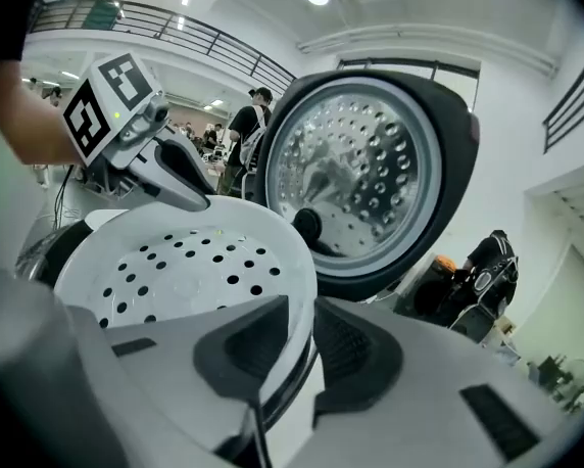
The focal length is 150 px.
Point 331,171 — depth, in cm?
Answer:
Estimated at 16.9 centimetres.
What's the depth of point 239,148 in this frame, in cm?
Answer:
Around 132.1 centimetres.
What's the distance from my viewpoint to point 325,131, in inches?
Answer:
It's roughly 6.4 inches from the lens.
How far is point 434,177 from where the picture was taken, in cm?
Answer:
Estimated at 8.8 centimetres.
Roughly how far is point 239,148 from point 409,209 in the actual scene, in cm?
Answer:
About 157.2 centimetres, straight-line.
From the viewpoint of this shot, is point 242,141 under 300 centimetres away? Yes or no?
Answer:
yes
